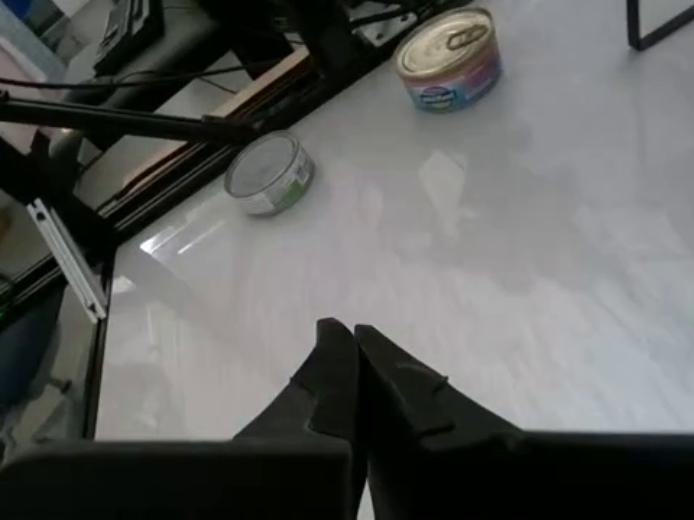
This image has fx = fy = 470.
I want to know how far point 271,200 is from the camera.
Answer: 0.425 meters
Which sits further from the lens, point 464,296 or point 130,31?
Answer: point 130,31
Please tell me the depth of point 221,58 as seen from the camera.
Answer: 0.766 meters
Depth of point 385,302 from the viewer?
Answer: 0.323 meters
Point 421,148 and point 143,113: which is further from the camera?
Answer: point 143,113
